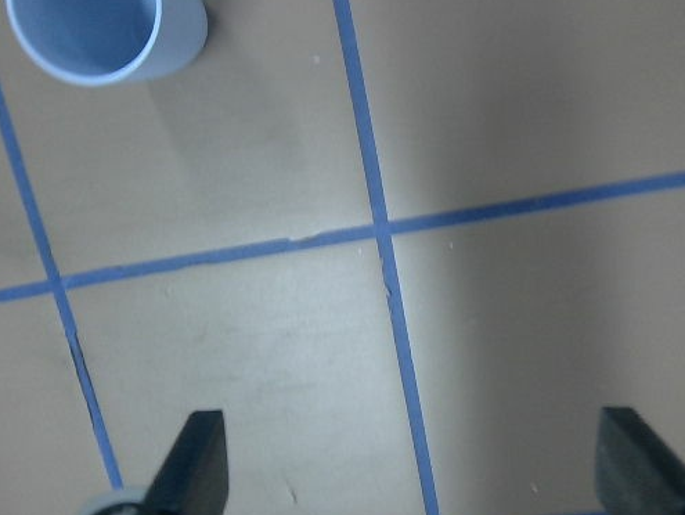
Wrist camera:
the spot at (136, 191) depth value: 44.0 cm
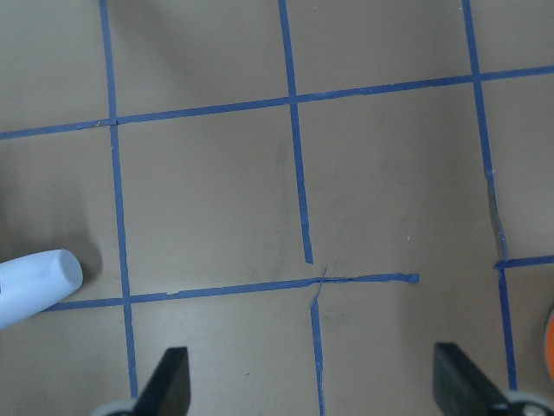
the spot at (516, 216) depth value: 50.4 cm
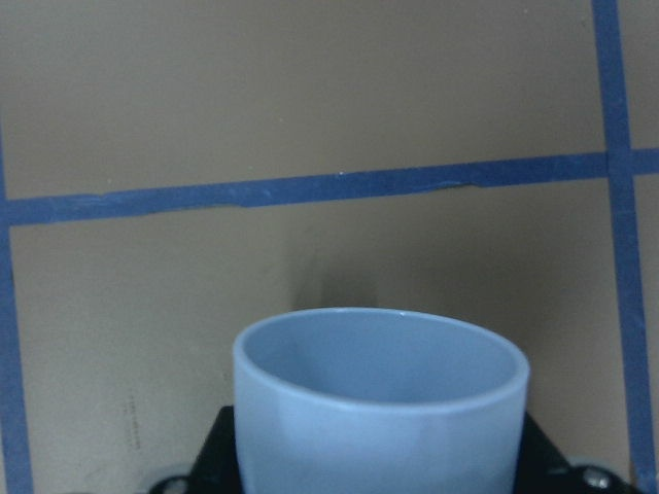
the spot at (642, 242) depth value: 18.4 cm
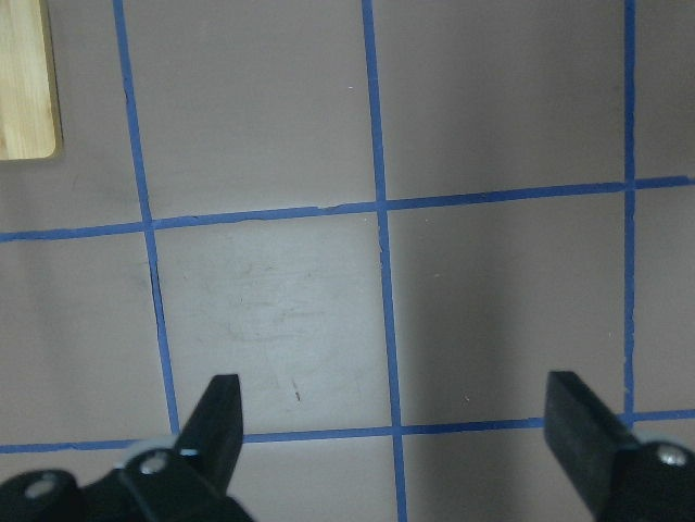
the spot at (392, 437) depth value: 53.4 cm
